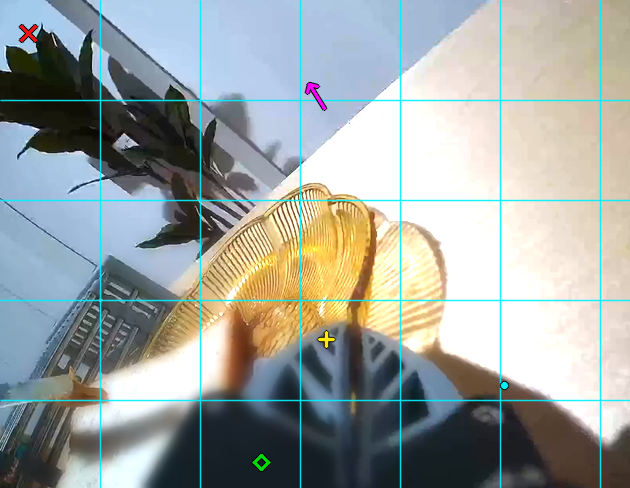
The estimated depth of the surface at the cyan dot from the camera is 104 millimetres.
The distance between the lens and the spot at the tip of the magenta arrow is 1572 millimetres.
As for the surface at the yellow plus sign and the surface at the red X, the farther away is the surface at the red X.
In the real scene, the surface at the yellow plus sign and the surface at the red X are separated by 1846 millimetres, point to point.
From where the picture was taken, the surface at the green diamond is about 65 millimetres away.
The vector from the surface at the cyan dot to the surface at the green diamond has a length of 75 millimetres.
